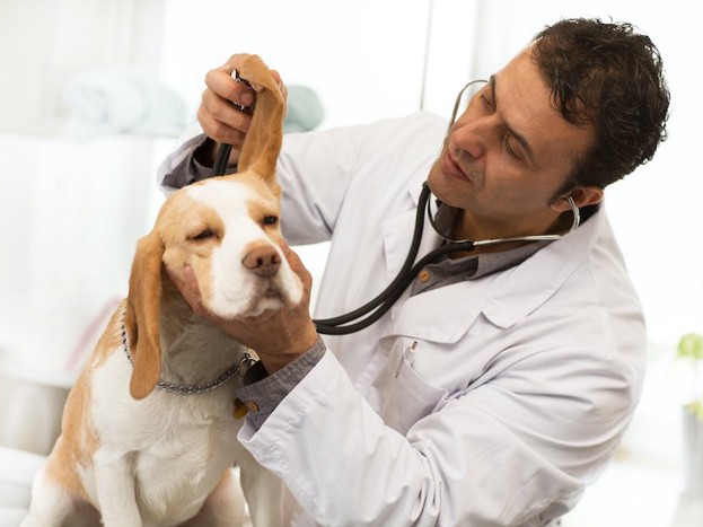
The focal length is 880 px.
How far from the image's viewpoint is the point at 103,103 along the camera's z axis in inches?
90.7

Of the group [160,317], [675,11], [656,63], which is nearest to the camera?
[160,317]

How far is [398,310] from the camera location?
1.31 meters

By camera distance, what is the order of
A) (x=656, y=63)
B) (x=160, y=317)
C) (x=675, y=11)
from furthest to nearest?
(x=675, y=11) → (x=656, y=63) → (x=160, y=317)

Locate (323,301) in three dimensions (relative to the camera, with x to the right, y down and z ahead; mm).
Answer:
(-47, 64, 1458)

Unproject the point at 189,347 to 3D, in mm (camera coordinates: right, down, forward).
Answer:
(-192, 99, 1035)

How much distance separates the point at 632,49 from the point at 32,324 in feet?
5.88

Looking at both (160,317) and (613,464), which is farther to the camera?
(613,464)

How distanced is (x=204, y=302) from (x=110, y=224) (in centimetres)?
168

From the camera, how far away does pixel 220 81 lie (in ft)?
3.65

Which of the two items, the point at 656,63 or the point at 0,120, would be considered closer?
the point at 656,63

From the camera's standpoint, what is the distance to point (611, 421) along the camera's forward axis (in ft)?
3.97

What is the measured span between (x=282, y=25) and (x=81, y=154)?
65 cm

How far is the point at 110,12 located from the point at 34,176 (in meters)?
0.49

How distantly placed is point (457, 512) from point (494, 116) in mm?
539

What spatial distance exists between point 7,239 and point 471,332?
1.58m

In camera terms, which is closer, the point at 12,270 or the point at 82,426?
the point at 82,426

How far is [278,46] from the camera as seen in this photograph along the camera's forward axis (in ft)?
7.93

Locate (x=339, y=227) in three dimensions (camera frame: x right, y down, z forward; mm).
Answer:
(-21, -61, 1485)

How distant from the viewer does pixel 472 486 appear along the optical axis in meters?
1.11

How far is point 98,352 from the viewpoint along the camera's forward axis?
1102 mm

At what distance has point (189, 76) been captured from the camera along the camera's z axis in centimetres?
243

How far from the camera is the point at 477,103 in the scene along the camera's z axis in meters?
1.29
